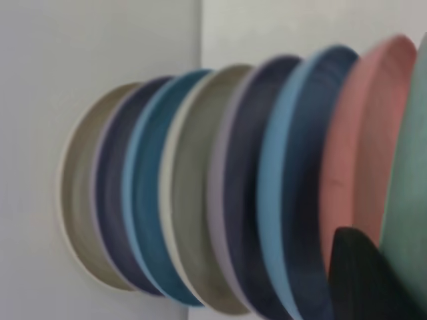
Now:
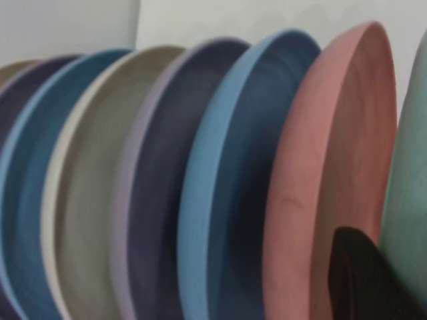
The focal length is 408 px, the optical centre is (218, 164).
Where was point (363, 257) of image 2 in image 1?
on the gripper
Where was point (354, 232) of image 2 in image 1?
on the gripper
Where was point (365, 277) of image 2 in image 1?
on the gripper
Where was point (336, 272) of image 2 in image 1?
on the gripper
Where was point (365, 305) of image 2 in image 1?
on the gripper
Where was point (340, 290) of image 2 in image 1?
on the gripper
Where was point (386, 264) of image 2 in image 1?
on the gripper
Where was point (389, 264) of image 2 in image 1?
on the gripper
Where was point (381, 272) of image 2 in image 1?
on the gripper
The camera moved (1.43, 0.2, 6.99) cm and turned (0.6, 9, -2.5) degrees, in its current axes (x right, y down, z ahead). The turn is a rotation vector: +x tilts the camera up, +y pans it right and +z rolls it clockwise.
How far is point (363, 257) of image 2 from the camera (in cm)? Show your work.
In image 1: it moves with the camera, so can't triangulate
Depth ≈ 10.7 cm
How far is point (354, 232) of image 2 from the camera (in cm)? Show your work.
In image 1: it moves with the camera, so can't triangulate
Depth ≈ 12.3 cm
